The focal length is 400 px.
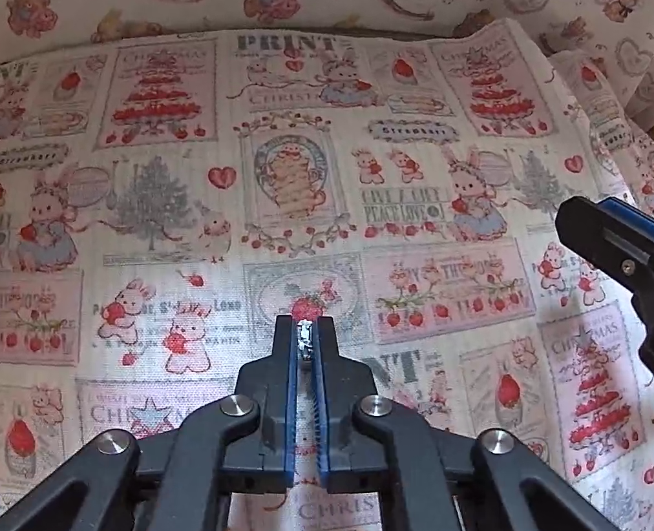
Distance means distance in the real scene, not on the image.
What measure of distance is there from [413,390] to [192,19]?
0.20 meters

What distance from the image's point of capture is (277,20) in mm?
184

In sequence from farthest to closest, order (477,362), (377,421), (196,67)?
1. (196,67)
2. (477,362)
3. (377,421)

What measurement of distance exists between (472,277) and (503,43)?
14.2 centimetres

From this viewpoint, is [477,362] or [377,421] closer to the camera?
[377,421]

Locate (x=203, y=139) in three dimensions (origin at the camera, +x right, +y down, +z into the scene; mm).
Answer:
(-50, -51, 152)

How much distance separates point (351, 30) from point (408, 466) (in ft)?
0.71

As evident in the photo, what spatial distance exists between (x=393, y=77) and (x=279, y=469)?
0.18m

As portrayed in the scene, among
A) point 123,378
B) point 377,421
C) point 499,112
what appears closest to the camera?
point 377,421

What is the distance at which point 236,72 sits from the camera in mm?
171

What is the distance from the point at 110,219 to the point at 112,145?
3.6 cm

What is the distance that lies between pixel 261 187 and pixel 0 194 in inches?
4.48

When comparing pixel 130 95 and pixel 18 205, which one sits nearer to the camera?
pixel 18 205

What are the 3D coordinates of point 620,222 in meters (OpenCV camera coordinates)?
(0.095, -0.011, 0.102)

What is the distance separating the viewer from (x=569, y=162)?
0.582 ft

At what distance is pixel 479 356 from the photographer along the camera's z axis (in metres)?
0.14

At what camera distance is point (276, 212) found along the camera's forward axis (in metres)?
0.14

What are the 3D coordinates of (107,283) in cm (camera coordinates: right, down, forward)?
(-7.7, 0.8, 12.5)

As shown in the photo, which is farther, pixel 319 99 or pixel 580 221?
pixel 319 99

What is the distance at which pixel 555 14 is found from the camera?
19.5 centimetres

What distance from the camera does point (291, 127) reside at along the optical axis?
161 mm

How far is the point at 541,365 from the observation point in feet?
0.47

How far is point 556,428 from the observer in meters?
0.13
